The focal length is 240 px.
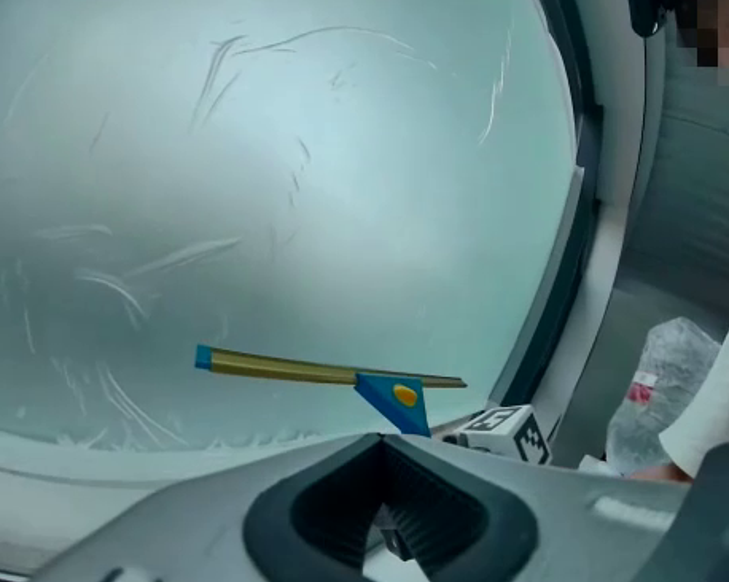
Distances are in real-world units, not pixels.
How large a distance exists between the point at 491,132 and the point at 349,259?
0.349 m

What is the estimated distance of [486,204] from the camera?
1.310ft

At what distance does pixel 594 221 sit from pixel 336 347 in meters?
2.371

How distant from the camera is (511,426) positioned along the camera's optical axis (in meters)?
0.166

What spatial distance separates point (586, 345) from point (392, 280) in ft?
6.256

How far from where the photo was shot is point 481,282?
47.5cm

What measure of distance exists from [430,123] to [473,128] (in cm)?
10.9

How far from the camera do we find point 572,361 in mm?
1348

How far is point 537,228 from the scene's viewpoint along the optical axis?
652 mm

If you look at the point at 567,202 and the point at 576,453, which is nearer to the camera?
the point at 567,202

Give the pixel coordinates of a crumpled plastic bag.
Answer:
(662, 384)

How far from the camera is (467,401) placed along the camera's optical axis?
696mm

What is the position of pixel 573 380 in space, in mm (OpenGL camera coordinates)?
(1499, -620, -1295)

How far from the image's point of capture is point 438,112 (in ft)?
0.869

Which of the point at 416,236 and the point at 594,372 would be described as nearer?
the point at 416,236

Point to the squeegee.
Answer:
(328, 371)

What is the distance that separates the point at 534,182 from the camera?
534mm

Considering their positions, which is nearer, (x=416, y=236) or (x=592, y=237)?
(x=416, y=236)

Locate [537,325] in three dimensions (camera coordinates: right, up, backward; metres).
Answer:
(0.709, -0.130, -0.844)
